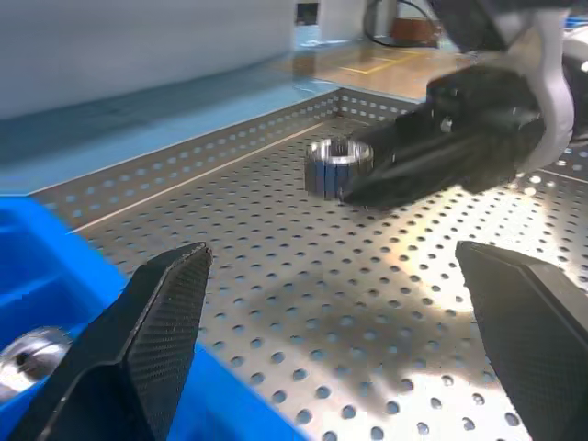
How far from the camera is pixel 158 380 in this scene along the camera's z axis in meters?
0.069

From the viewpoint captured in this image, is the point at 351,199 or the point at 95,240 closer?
the point at 351,199

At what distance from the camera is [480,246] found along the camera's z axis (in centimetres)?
9.4

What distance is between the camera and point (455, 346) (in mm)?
194

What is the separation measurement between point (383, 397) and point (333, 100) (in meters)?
0.409

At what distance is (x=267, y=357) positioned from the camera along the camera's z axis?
0.189 meters

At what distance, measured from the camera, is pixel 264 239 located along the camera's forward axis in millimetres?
275

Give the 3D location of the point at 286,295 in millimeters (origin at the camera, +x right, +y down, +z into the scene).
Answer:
(-5, 47, 227)

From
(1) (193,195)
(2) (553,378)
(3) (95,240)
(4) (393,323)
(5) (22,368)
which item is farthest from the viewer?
(1) (193,195)

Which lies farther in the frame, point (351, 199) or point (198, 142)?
point (198, 142)

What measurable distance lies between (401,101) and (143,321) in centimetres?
44.4

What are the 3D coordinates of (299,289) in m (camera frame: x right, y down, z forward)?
(0.004, 0.044, 0.230)

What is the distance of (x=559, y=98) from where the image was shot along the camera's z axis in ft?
0.517

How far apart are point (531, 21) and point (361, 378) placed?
181mm

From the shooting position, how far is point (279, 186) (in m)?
0.343

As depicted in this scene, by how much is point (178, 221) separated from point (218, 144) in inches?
4.34

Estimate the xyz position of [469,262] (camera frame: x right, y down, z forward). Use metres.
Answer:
(0.048, 0.011, 0.097)

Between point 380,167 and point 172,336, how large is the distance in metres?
0.116

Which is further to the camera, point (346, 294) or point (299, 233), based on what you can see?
point (299, 233)

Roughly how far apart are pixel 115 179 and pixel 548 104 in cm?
29.9

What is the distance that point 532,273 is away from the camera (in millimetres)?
73

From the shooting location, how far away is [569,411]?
0.197 feet

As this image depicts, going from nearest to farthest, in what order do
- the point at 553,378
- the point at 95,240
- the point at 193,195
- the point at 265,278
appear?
the point at 553,378
the point at 265,278
the point at 95,240
the point at 193,195
